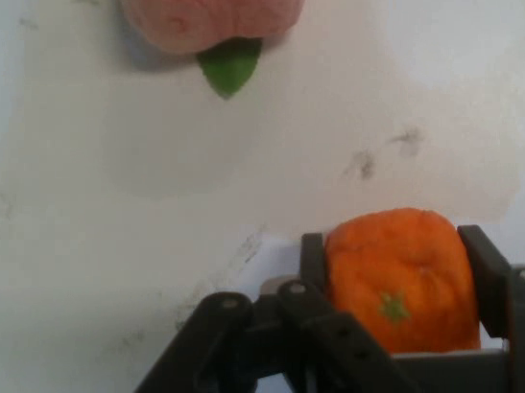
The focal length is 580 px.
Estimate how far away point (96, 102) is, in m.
0.228
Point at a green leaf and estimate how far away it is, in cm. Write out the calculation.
Pixel: (229, 67)
Edges: (206, 79), (260, 52)
Size in pixels = √((260 - 206)² + (79 - 52)²) = 60 px
Real size ≈ 2.4 cm
Distance = focal length · real size / size in pixels = 580 · 2.4 / 60 = 23.2 cm
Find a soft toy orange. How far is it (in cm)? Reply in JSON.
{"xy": [400, 283], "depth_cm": 15.5}
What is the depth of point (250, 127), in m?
0.225
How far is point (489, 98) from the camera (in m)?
0.224
